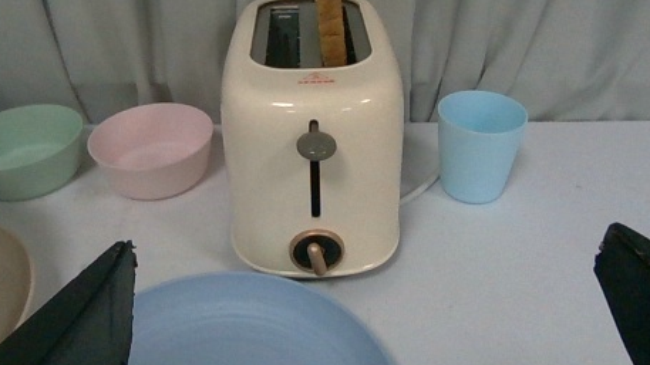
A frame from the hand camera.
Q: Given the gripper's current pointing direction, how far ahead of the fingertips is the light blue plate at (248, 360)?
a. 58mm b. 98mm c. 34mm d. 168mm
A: d
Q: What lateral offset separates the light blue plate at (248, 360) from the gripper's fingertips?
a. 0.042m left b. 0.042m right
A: a
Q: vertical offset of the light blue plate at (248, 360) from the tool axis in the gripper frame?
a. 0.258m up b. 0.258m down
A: b
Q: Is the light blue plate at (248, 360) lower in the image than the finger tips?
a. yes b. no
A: a
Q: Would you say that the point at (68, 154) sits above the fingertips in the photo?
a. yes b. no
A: a
